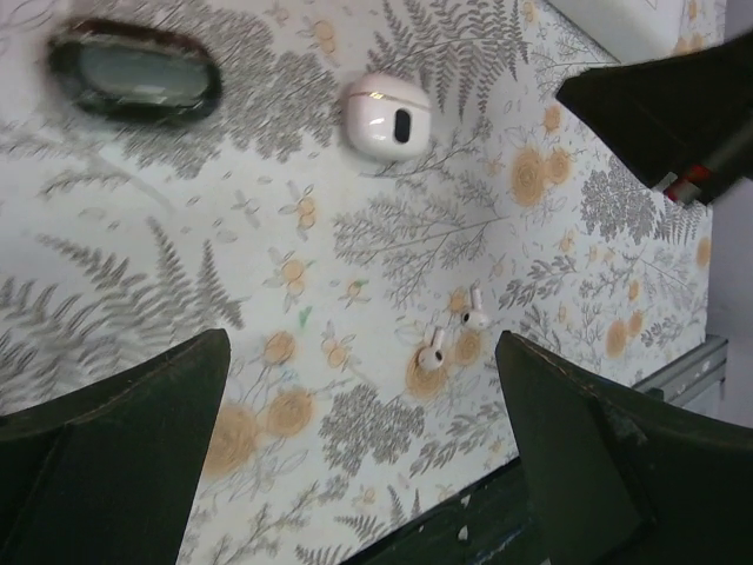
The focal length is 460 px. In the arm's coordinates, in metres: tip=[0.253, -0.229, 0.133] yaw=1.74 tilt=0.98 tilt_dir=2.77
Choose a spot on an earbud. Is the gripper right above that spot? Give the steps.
Earbud: pixel (430, 358)
Where the gripper would land: (233, 305)
Error right in the picture ~ 0.130 m
Error up in the picture ~ -0.043 m
Picture right, in the arm's axes = (cos(yaw), sin(yaw)) = (cos(1.74), sin(1.74)) = (-0.168, 0.986)
Picture up, in the arm's axes = (-sin(yaw), cos(yaw)) = (-0.986, -0.168)
Move = error right * picture right + error up * picture up = 0.130 * (-0.168, 0.986) + (-0.043) * (-0.986, -0.168) = (0.021, 0.135) m
New position = tip + move = (0.253, -0.229) + (0.021, 0.135) = (0.274, -0.094) m
Length of the move = sqrt(0.021**2 + 0.135**2) = 0.137 m
Lined up (within 0.02 m)? 0.137 >= 0.02, so no
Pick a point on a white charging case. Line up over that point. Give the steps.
White charging case: pixel (388, 112)
Where the gripper would land: (233, 305)
Error right in the picture ~ 0.079 m
Error up in the picture ~ 0.104 m
Picture right, in the arm's axes = (cos(yaw), sin(yaw)) = (cos(1.74), sin(1.74)) = (-0.168, 0.986)
Picture up, in the arm's axes = (-sin(yaw), cos(yaw)) = (-0.986, -0.168)
Move = error right * picture right + error up * picture up = 0.079 * (-0.168, 0.986) + 0.104 * (-0.986, -0.168) = (-0.116, 0.060) m
New position = tip + move = (0.253, -0.229) + (-0.116, 0.060) = (0.137, -0.169) m
Length of the move = sqrt((-0.116)**2 + 0.060**2) = 0.131 m
Lined up to begin with (within 0.02 m)? 0.131 >= 0.02, so no
